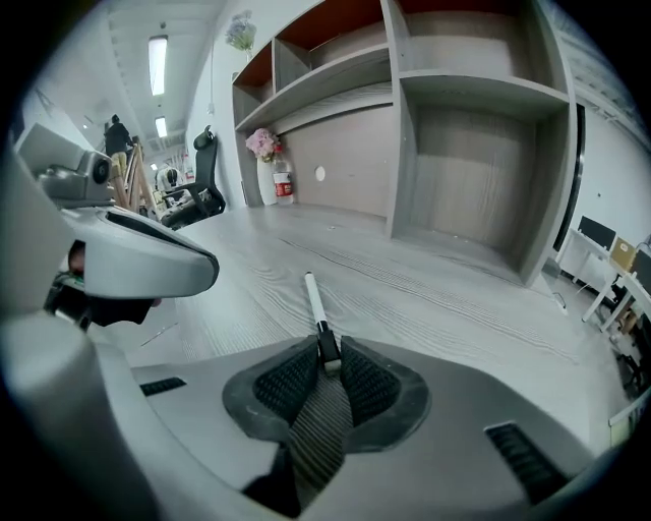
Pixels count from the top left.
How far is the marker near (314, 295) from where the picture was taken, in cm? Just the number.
15.0
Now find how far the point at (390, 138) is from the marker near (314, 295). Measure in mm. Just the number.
380
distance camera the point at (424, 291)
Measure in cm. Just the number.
15.3
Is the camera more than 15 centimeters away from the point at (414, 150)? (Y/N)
Y
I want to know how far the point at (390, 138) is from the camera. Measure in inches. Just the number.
11.3
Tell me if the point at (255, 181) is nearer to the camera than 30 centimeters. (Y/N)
N
